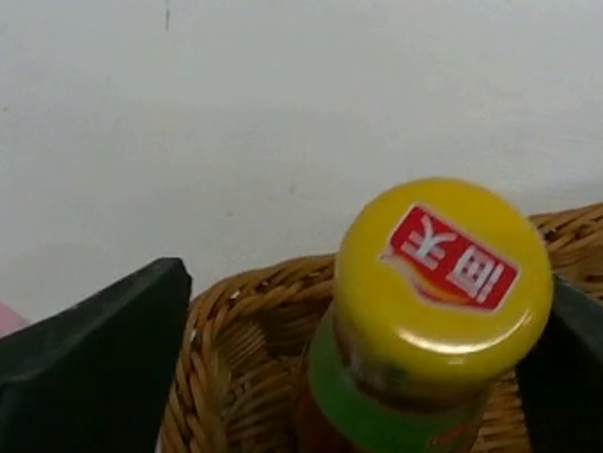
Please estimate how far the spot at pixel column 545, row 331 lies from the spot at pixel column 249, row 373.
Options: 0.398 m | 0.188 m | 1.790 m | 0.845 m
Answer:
0.188 m
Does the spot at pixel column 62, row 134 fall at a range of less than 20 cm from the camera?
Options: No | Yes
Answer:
No
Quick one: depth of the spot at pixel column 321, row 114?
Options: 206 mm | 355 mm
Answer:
355 mm
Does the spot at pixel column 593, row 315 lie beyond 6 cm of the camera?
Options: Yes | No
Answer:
Yes
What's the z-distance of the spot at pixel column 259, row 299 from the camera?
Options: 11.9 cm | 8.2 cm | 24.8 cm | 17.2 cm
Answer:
24.8 cm
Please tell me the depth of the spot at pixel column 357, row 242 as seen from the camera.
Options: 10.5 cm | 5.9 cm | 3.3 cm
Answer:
10.5 cm
